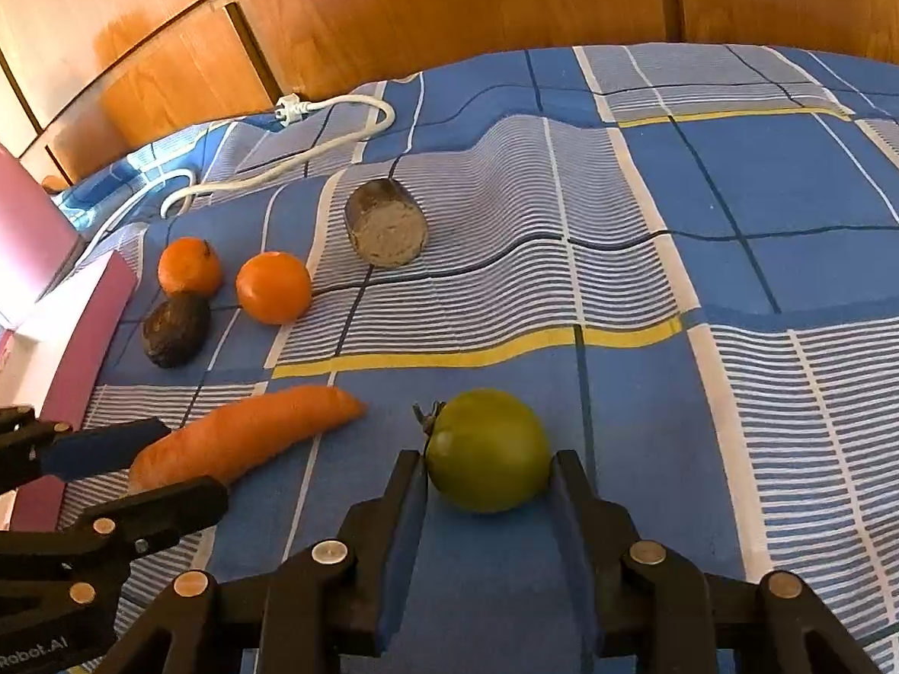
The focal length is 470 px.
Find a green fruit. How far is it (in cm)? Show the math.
Location: (486, 454)
Edge pixels: (471, 390), (501, 510)
Apparent size = √((501 - 471)² + (510 - 390)²) = 124 px
Physical size ≈ 3.1 cm
Distance = focal length × physical size / apparent size = 470 × 3.1 / 124 = 11.8 cm
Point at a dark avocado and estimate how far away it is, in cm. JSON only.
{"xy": [177, 327], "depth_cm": 19.3}
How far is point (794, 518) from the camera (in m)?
0.096
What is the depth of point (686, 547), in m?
0.101
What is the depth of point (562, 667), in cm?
8.9
